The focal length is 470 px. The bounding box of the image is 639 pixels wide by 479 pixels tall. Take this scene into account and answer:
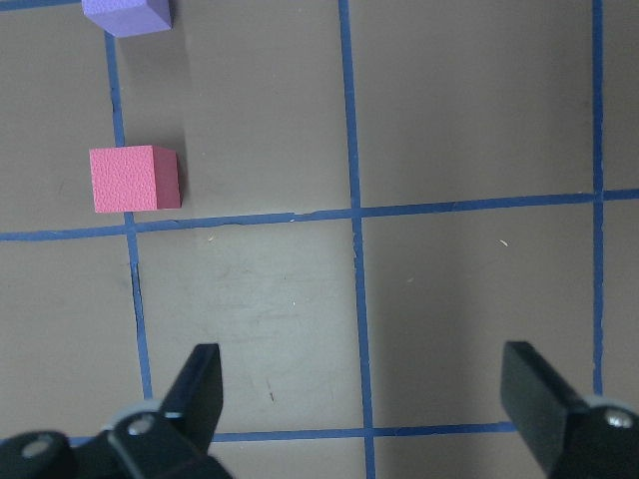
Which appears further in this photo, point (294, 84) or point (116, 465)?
point (294, 84)

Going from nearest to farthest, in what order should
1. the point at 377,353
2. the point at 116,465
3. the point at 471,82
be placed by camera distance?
the point at 116,465, the point at 471,82, the point at 377,353

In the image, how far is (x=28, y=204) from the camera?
0.495m

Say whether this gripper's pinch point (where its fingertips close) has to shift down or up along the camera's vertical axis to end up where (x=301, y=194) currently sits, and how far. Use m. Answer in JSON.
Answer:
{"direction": "up", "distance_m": 0.084}

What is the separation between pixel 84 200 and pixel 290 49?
0.265m

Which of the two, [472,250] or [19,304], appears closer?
[472,250]

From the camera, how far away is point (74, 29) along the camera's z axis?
1.549 feet

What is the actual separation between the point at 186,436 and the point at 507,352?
3.62 inches

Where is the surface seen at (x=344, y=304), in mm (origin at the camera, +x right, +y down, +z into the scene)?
(18, 70, 488)

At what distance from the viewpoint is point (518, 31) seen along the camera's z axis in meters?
0.447

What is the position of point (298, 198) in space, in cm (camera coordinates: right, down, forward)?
(-3.0, -4.1, 47.8)

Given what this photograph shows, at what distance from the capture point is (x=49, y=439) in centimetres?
9.5

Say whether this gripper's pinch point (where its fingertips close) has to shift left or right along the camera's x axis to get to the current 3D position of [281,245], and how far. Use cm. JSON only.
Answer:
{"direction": "left", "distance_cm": 6.0}

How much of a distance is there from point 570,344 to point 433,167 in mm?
231

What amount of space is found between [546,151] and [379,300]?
8.74 inches

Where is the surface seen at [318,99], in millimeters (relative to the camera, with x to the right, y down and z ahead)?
(-10, -138, 465)

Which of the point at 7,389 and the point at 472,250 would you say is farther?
the point at 7,389

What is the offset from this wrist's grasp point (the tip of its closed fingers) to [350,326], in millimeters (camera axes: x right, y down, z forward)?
(13, 55, 331)

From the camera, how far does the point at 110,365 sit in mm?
511

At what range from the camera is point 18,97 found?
1.585 ft

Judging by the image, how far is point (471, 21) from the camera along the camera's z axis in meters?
0.449

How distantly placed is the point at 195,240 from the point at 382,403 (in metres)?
0.263

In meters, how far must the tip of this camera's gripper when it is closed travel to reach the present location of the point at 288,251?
0.331

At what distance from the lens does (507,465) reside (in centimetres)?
49.7

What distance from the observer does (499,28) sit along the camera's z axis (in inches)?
17.63

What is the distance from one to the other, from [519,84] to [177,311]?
0.418 metres

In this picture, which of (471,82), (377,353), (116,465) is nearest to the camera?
(116,465)
